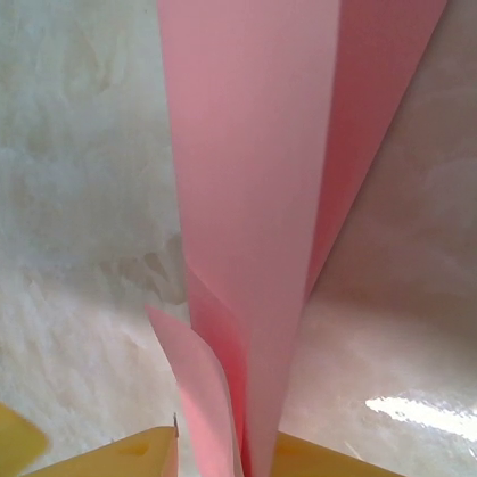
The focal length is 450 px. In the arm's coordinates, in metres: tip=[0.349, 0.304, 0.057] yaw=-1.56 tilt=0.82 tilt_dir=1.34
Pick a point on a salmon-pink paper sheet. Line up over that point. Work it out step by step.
Salmon-pink paper sheet: pixel (285, 90)
Going straight down, the gripper lands at: (331, 373)
Offset right in the image ≈ -0.013 m
Offset up in the image ≈ 0.073 m
Image right, in the arm's axes = (cos(yaw), sin(yaw)) = (cos(-1.56), sin(-1.56)) = (0.011, -1.000)
Image up, in the arm's axes = (-sin(yaw), cos(yaw)) = (1.000, 0.011)
Move = offset right * image right + offset up * image up = -0.013 * (0.011, -1.000) + 0.073 * (1.000, 0.011) = (0.073, 0.014) m
New position = tip + move = (0.349, 0.304) + (0.073, 0.014) = (0.422, 0.318) m
Length of the move = sqrt(0.073^2 + 0.014^2) = 0.074 m
Lined up before moving (within 0.02 m)? 0.074 >= 0.02, so no
